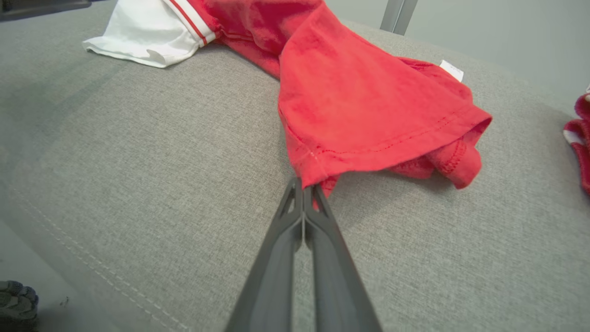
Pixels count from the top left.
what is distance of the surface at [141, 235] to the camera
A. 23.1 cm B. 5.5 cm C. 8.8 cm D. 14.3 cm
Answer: D. 14.3 cm
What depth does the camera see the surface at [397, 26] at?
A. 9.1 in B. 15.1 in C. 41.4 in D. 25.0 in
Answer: D. 25.0 in
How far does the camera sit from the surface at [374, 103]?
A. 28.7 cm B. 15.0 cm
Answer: B. 15.0 cm
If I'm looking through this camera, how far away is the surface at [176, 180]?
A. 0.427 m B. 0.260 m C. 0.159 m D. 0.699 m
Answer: C. 0.159 m
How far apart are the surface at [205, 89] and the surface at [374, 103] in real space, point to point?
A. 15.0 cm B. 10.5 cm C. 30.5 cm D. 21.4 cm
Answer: A. 15.0 cm
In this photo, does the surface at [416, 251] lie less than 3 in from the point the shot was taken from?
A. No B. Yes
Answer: A. No
